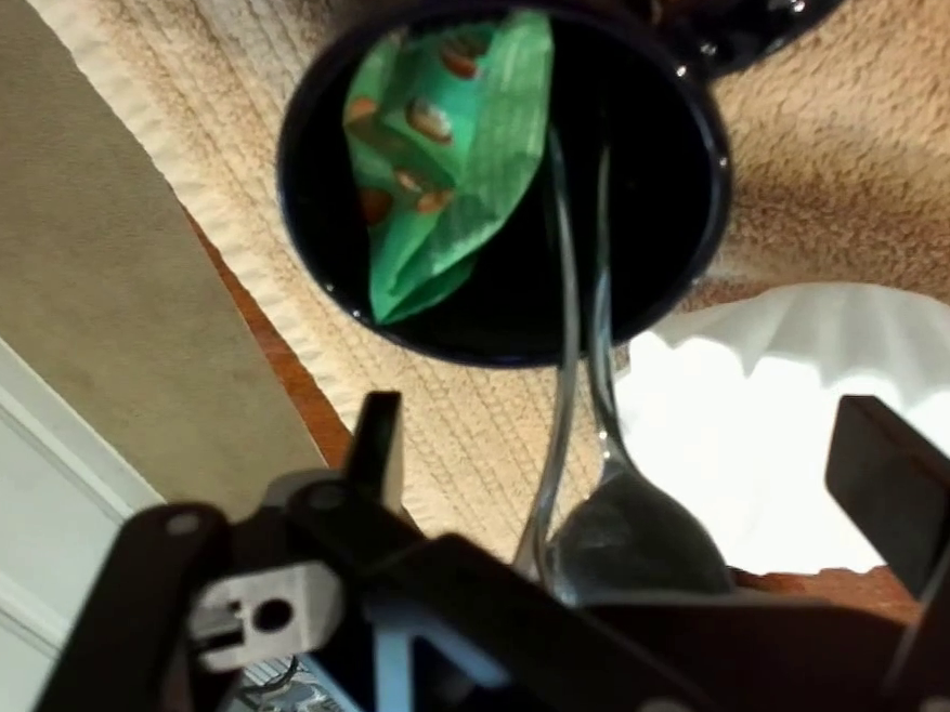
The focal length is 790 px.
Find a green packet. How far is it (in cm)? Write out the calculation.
Position in the image: (459, 149)
Opposite edges: (356, 182), (543, 153)
Apparent size = sqrt((543 - 356)^2 + (182 - 153)^2) = 189 px
Actual size ≈ 3.9 cm
Distance from the camera = focal length * actual size / apparent size = 790 * 3.9 / 189 = 16.3 cm
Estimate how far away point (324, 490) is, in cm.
11.5
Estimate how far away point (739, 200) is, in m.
0.243
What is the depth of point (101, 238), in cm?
132.9
